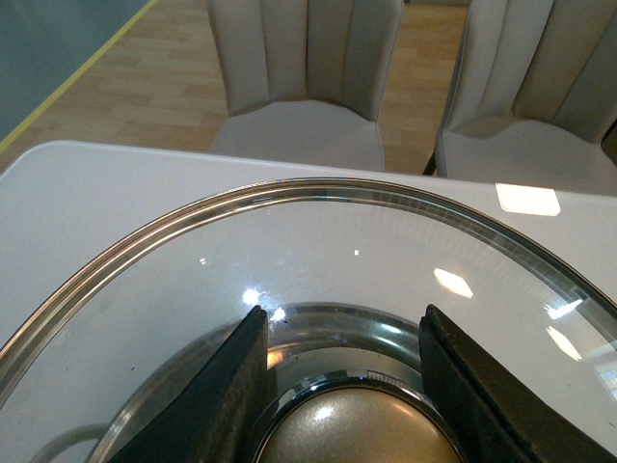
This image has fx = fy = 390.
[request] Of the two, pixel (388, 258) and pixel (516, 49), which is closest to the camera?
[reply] pixel (388, 258)
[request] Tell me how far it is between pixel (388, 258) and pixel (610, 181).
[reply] 108.8 cm
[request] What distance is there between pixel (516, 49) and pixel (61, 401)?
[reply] 113.9 cm
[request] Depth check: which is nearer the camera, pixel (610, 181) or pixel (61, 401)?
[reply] pixel (61, 401)
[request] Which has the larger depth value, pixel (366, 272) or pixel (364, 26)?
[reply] pixel (364, 26)
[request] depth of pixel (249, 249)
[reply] 17.7 cm
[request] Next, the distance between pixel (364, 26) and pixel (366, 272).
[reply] 95.5 cm
